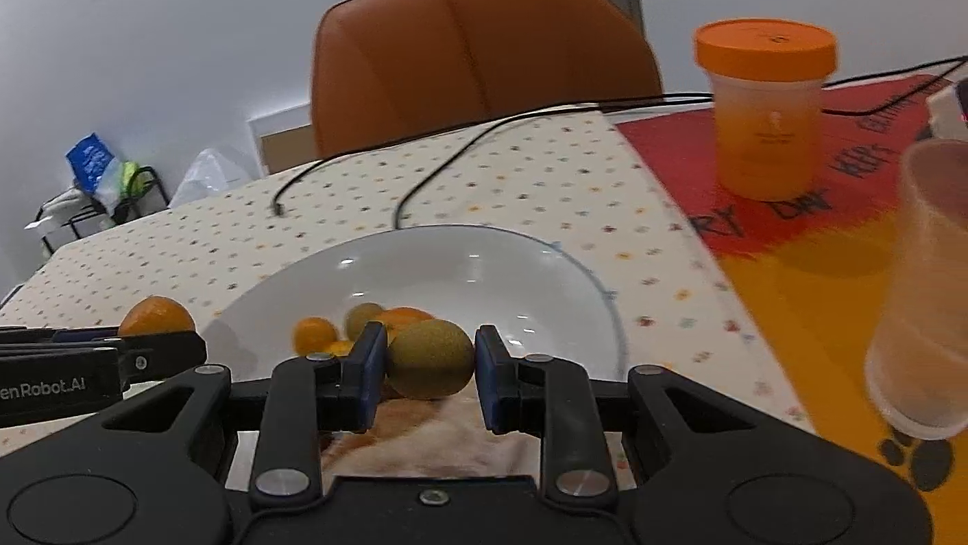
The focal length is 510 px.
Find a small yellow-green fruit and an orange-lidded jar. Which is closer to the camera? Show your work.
Small yellow-green fruit: at (432, 358), depth: about 12.0 cm
Orange-lidded jar: at (768, 70), depth: about 24.2 cm
Depths: 12.0 < 24.2
Answer: small yellow-green fruit
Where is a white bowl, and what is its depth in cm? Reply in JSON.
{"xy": [471, 278], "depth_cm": 26.3}
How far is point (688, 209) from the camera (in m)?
0.311
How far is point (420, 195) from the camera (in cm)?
41.4
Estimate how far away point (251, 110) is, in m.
1.722
